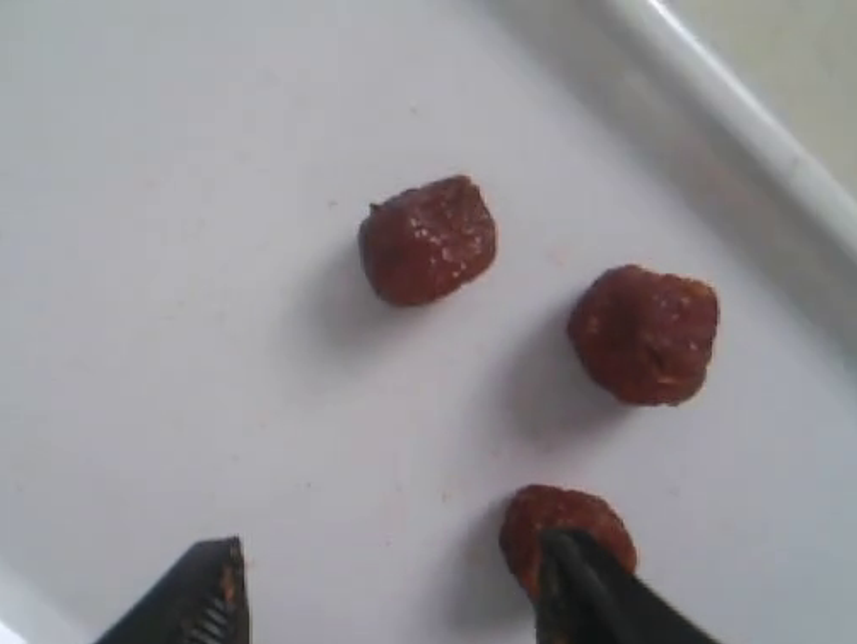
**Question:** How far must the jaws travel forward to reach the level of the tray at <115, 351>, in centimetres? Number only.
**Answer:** 6.7

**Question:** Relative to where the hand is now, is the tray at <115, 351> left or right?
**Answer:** left

